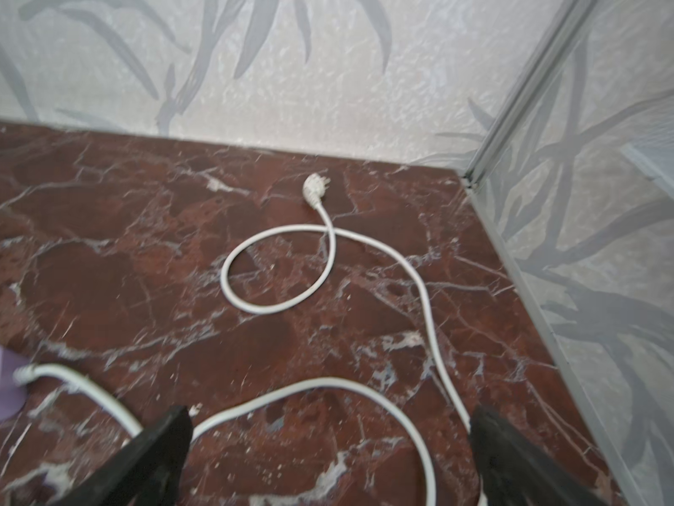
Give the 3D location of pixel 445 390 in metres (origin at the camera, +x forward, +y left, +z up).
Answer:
(0.305, -0.115, -0.136)

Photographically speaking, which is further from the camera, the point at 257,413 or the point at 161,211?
the point at 161,211

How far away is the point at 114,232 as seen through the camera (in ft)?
1.13

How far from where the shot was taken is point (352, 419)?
27.0 centimetres

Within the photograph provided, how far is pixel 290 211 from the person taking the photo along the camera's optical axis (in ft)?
1.38

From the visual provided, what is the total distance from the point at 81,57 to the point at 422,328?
60.5 centimetres

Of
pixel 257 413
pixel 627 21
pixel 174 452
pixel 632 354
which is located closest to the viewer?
pixel 174 452

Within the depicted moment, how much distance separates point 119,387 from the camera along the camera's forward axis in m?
0.25

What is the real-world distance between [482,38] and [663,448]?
0.53 metres

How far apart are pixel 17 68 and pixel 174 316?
459mm

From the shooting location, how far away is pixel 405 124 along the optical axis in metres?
0.54

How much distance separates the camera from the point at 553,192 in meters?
0.45

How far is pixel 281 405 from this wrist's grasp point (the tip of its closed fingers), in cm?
19.7

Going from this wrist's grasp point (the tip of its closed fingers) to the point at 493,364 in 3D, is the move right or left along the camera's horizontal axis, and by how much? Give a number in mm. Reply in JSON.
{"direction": "right", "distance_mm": 183}

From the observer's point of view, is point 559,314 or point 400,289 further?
point 559,314

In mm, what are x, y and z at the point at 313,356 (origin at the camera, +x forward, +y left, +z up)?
(300, 25, -102)

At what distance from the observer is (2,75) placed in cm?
41.6

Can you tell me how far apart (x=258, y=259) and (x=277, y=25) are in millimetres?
321

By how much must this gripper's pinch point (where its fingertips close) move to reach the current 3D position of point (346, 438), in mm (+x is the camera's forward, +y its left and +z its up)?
(166, -11, -108)

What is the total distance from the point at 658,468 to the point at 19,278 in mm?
705

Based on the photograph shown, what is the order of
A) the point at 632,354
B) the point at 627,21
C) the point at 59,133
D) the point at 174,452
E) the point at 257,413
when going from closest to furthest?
the point at 174,452
the point at 257,413
the point at 632,354
the point at 627,21
the point at 59,133

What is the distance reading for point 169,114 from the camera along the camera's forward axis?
482mm

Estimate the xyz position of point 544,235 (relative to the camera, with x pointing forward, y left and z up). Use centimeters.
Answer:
(46.2, -32.8, 2.5)

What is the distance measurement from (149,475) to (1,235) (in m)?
0.42

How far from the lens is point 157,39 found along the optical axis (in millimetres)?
407

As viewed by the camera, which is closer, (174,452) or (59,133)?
(174,452)

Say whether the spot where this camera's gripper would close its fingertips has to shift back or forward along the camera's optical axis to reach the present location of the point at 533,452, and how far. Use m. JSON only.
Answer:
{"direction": "back", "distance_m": 0.022}
